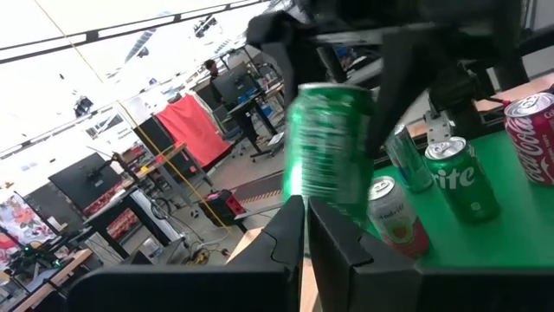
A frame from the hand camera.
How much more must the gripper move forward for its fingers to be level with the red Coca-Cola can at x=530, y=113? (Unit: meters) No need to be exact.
Approx. 0.27 meters.
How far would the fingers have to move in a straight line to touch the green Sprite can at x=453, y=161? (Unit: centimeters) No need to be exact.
Approx. 36 centimeters.
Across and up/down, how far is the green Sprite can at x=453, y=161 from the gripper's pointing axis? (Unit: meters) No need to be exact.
Right by 0.23 meters, then down by 0.08 meters.
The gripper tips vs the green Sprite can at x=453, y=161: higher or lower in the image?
Lower.
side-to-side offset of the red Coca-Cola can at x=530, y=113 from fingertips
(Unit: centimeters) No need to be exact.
Right by 32 centimeters.
